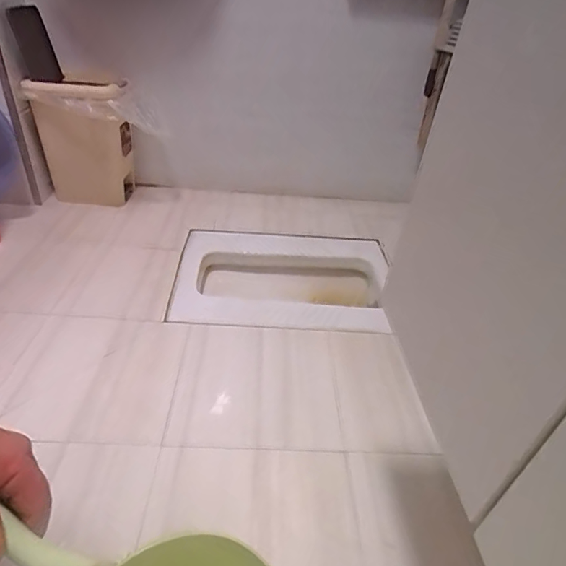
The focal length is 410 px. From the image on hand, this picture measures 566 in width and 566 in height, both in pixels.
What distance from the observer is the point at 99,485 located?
0.61 metres

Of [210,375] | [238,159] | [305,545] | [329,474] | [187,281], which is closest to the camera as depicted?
[305,545]

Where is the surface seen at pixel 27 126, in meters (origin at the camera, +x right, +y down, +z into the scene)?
(-0.731, -0.448, 1.182)

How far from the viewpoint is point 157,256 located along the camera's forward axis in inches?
45.11

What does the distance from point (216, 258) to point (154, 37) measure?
0.74m

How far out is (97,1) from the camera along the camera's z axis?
129.7 cm

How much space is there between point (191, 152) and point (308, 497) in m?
1.14

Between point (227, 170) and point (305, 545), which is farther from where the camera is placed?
point (227, 170)

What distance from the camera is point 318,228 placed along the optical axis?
4.533 ft

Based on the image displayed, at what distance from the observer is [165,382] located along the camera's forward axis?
2.734ft

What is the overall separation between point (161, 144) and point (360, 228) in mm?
716

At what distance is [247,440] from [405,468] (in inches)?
10.18

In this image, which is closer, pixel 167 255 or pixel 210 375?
pixel 210 375

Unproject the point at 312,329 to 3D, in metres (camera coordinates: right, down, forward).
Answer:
(0.068, 0.108, 0.956)

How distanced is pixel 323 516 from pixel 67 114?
3.917 feet

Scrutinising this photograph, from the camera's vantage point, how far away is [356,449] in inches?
27.65

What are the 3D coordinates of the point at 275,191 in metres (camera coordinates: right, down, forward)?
(-0.026, -0.311, 1.407)

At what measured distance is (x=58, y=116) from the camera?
3.839 feet

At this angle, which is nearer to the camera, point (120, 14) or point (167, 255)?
point (167, 255)

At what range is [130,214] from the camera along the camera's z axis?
4.142 feet

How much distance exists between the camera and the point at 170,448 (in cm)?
66.8

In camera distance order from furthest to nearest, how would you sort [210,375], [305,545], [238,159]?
[238,159] > [210,375] > [305,545]

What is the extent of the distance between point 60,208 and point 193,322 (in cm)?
71.6
